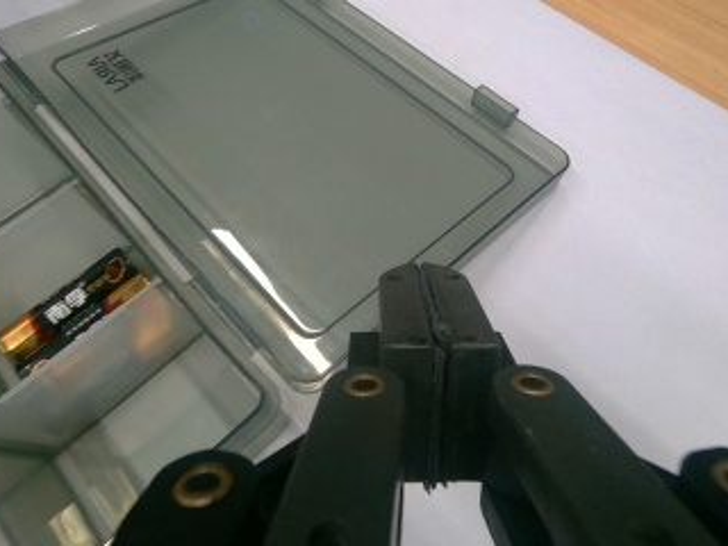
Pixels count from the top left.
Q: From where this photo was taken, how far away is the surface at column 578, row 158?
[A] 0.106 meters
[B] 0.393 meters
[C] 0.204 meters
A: C
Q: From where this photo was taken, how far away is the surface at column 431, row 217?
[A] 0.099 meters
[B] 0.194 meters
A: B
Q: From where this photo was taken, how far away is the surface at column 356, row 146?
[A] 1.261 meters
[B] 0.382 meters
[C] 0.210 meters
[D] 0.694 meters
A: C
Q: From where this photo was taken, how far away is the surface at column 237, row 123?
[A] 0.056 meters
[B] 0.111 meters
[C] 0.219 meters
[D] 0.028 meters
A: C
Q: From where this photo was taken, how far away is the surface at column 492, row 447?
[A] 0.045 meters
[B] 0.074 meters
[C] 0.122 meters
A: B
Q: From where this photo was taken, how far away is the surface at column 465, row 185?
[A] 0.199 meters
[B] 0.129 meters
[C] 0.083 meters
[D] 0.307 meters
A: A
